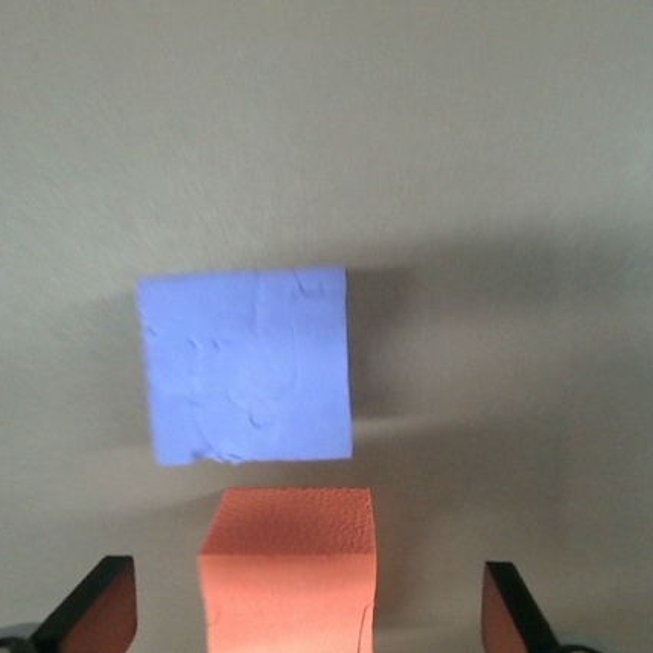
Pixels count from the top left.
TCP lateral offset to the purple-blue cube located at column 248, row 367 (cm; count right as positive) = -2.0
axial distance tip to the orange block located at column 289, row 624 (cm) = 2.6
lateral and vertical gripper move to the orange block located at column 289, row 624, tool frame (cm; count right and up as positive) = -0.8, -2.3
